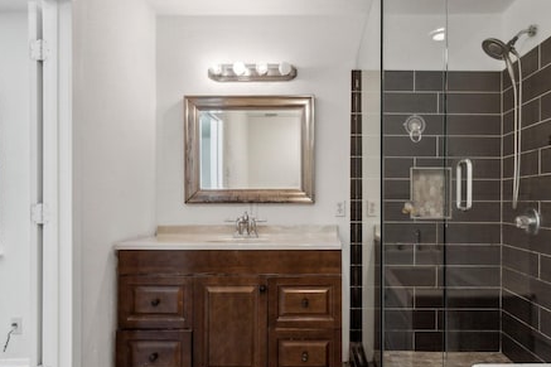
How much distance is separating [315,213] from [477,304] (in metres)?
1.38

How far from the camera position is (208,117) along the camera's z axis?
3.13m

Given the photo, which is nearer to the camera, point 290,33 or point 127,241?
point 127,241

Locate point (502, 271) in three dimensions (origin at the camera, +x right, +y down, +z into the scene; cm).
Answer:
(99, 38, 183)

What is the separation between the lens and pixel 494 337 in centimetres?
182

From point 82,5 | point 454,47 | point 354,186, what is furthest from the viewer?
point 354,186

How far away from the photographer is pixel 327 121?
3065mm

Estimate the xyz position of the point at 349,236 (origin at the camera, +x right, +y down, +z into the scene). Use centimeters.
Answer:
(51, 36, 300)

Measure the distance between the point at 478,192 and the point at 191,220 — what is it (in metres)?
1.96

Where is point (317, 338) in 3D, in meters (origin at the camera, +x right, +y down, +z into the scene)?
(0.23, 0.84, 2.36)

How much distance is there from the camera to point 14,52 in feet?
10.5

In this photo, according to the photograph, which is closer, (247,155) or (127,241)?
(127,241)

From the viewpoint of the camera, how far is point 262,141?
3076 mm

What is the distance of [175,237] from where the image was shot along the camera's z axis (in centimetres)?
303

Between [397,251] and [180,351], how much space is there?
51.3 inches

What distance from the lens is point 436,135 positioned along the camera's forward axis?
192 centimetres

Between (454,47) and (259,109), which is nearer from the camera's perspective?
(454,47)

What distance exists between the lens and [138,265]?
2.49m

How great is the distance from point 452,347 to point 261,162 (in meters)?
1.73

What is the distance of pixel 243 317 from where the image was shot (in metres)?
2.41

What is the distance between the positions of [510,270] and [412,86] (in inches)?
36.4

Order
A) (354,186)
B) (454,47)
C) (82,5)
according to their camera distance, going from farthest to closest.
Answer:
1. (354,186)
2. (82,5)
3. (454,47)

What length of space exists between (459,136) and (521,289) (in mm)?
724
